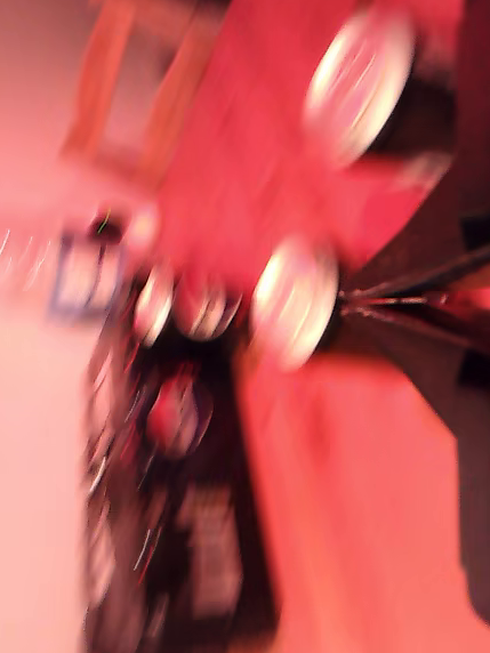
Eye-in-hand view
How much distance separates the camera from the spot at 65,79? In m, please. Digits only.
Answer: 1.248
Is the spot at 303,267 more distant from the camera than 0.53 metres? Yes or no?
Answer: No.
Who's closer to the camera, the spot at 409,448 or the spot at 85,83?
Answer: spot at 409,448
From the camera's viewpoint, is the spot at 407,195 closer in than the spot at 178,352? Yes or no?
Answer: Yes.
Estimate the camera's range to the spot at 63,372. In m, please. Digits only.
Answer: 0.790
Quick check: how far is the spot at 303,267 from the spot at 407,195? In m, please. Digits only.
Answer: 0.152
